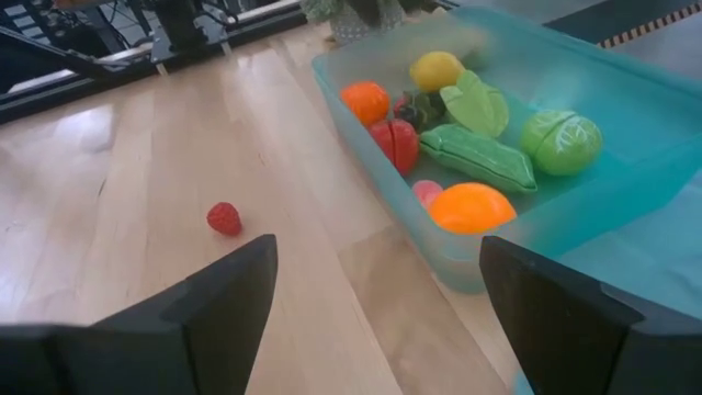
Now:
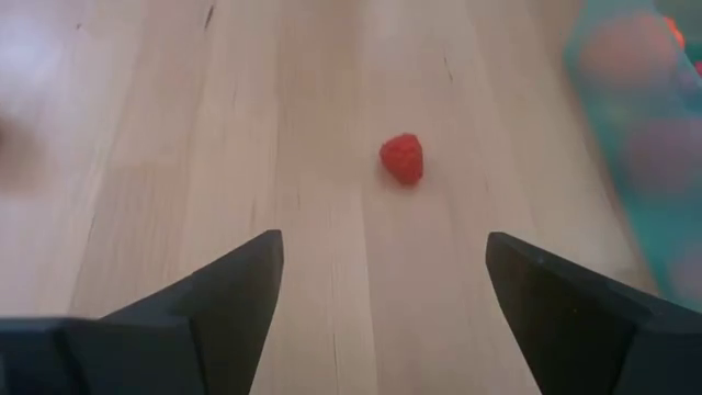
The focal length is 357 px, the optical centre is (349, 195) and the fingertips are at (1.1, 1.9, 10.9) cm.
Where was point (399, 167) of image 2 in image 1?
[218, 224]
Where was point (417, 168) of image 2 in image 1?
[232, 221]
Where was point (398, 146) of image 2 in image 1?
[214, 212]
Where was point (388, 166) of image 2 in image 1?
[214, 227]
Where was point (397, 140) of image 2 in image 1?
[214, 209]
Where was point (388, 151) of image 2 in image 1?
[209, 217]
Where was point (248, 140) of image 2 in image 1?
[125, 250]
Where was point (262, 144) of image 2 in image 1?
[135, 248]
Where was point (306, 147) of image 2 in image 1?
[165, 239]
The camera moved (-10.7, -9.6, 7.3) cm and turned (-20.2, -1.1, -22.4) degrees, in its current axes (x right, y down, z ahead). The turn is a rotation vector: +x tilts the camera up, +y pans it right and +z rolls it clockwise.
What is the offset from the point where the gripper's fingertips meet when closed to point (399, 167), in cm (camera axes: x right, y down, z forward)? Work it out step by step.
Same point in image 1: (218, 224)
Lens distortion: small
Without the rotation = (218, 224) rotated by (20.2, 1.1, 22.4) degrees = (242, 44)
Shift in x = 242 - 399 = -157 px
Pixels from centre = 242 - 349 = -107 px
Depth = (focal length * move right - pixels from centre * move ahead) / shift = (357 * (-10.7) - (-107) * 7.3) / (-157) = (-3819.9 - (-781.1)) / (-157) = -3038.8 / (-157) = 19.4 cm
Right of the camera = (x - centre x) * depth / focal length = (399 - 349) * 19.4 / 357 = 2.7 cm
Down from the camera = (y - centre y) * depth / focal length = (167 - 195) * 19.4 / 357 = -1.5 cm
Offset = (right, down, depth) - fingertips = (2.7, -1.5, 19.4) - (1.1, 1.9, 10.9) = (1.6, -3.4, 8.5) cm
Would the fingertips close on that exact spot? no
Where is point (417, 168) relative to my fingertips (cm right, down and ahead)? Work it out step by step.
Same point in image 1: (232, 221)
Lens distortion: small
Without the rotation = (232, 221) rotated by (20.2, 1.1, 22.4) degrees = (257, 47)
Shift in x = 257 - 417 = -160 px
Pixels from centre = 257 - 349 = -92 px
Depth = (focal length * move right - pixels from centre * move ahead) / shift = (357 * (-10.7) - (-92) * 7.3) / (-160) = (-3819.9 - (-671.6)) / (-160) = -3148.3 / (-160) = 19.7 cm
Right of the camera = (x - centre x) * depth / focal length = (417 - 349) * 19.7 / 357 = 3.8 cm
Down from the camera = (y - centre y) * depth / focal length = (168 - 195) * 19.7 / 357 = -1.5 cm
Offset = (right, down, depth) - fingertips = (3.8, -1.5, 19.7) - (1.1, 1.9, 10.9) = (2.7, -3.4, 8.8) cm
Would the fingertips close on that exact spot? no
